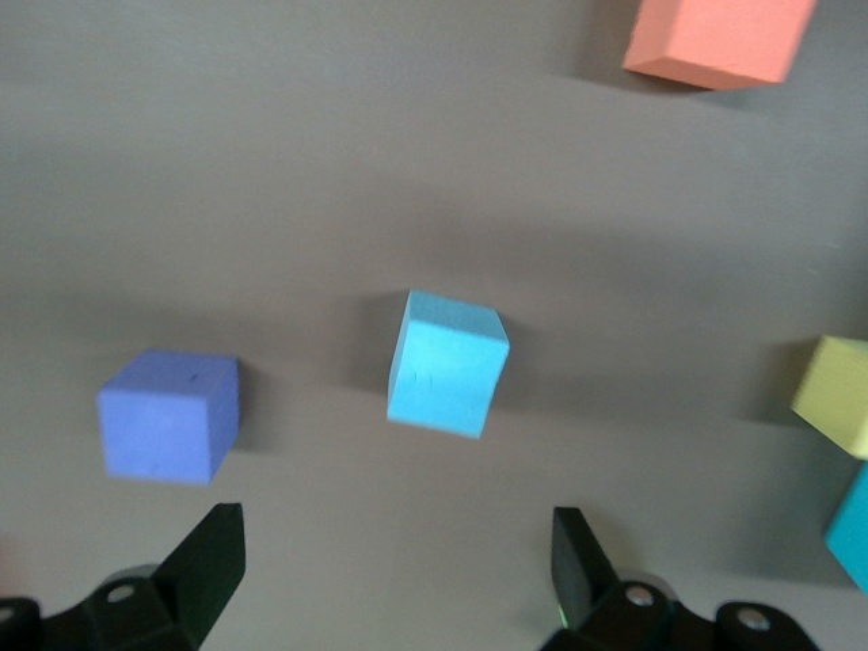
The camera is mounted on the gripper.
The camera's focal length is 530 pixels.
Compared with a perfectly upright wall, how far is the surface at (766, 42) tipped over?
88 degrees
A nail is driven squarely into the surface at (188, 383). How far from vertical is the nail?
90 degrees
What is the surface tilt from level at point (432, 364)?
1 degree
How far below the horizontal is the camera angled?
70 degrees
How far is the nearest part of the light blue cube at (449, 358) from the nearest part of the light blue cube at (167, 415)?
106 mm
